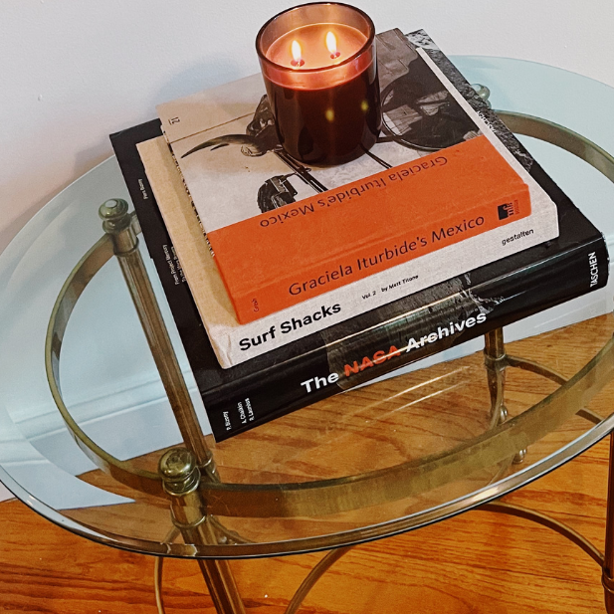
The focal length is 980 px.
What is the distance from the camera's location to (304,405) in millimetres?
668

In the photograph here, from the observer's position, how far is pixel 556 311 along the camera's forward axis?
29.3 inches

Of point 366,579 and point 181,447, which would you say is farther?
point 366,579

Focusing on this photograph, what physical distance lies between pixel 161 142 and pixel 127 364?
0.18m

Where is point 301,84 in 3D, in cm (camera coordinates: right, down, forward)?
(0, -16, 69)

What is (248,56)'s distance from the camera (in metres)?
0.93

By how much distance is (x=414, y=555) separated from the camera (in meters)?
1.11

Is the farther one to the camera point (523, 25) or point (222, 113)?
point (523, 25)

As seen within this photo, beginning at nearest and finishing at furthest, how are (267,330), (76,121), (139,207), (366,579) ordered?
(267,330) < (139,207) < (76,121) < (366,579)

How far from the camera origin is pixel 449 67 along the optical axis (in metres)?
0.80

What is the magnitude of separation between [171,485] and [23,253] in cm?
33

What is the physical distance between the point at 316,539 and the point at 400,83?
0.37 metres

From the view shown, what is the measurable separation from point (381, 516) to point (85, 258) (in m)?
0.38

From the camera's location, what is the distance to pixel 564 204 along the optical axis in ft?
2.31

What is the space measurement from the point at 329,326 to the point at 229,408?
8 centimetres

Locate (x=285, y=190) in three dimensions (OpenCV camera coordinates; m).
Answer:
(-0.02, -0.08, 0.71)

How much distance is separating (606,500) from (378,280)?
0.60m

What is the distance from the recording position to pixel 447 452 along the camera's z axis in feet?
2.27

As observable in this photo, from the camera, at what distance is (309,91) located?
0.69 meters

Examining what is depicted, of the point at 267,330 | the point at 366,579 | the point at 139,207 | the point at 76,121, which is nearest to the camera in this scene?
the point at 267,330

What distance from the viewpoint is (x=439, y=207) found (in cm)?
67

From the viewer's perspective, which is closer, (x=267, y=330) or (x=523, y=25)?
(x=267, y=330)

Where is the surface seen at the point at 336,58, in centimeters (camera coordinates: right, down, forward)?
(2, -18, 72)
